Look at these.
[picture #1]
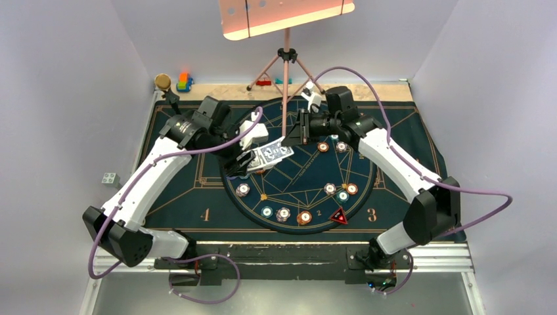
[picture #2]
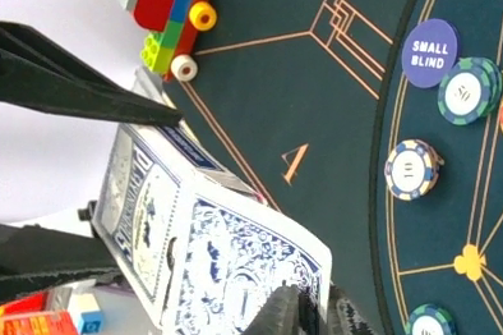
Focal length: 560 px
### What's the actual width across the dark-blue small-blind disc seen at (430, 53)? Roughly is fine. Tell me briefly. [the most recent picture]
Approximately 0.05 meters.

